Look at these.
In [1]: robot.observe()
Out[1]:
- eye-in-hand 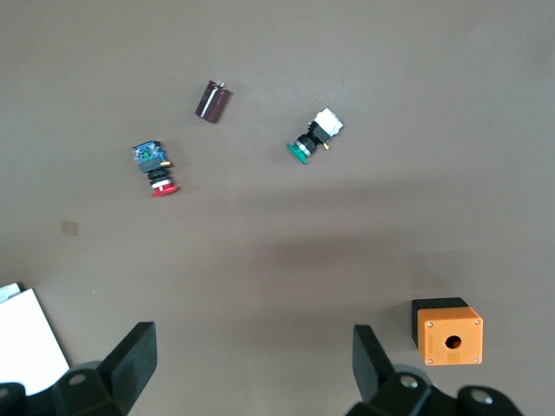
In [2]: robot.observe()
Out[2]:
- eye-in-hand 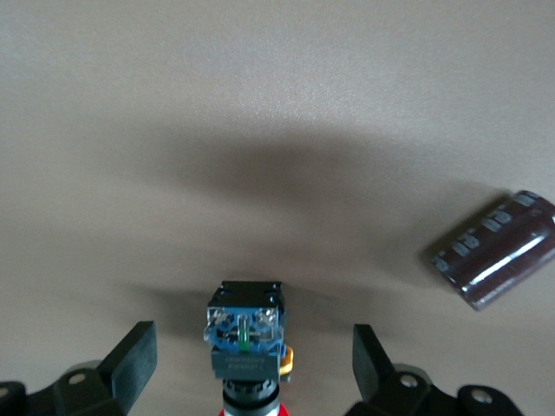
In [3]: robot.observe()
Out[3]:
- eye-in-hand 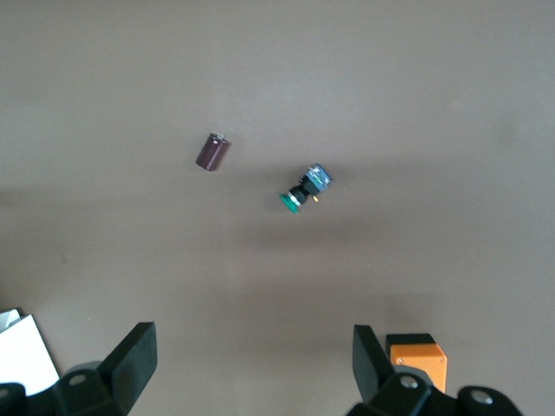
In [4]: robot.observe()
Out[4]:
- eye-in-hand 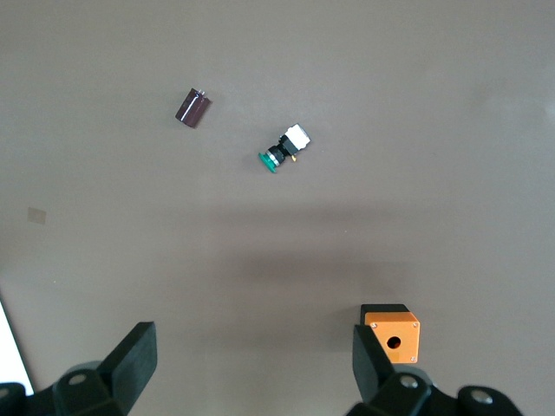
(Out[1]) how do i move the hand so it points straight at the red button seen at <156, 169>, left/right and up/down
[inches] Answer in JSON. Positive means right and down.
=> {"right_in": -6.5, "down_in": -3.1}
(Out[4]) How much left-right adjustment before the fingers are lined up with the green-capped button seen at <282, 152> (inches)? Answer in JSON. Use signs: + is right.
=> {"right_in": 0.7}
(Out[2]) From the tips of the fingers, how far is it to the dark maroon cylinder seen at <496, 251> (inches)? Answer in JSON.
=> {"value_in": 4.5}
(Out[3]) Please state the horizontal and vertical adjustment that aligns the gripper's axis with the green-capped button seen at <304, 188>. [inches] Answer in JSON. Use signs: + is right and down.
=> {"right_in": 2.0, "down_in": -2.0}
